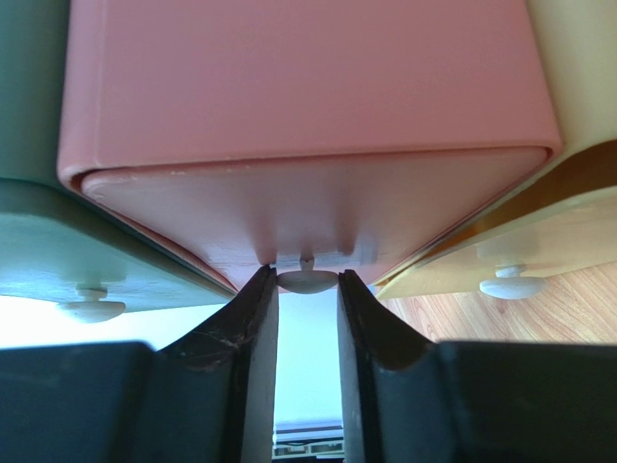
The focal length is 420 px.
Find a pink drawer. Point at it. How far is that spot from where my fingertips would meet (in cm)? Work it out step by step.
Where the fingertips would meet: at (309, 278), depth ≈ 14.9 cm
Pink drawer: at (304, 127), depth ≈ 5.5 cm
Ahead = object depth − fingertip depth = 5.5 − 14.9 = -9.4 cm
Right of the fingertips ≈ 0.0 cm
Down from the fingertips ≈ -3.1 cm
Straight-line distance = √(ahead² + right² + down²) = √((-9.4)² + 0.0² + (-3.1)²) = 9.9 cm
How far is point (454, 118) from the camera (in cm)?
5.6
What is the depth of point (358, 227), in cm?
9.3
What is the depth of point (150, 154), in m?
0.054
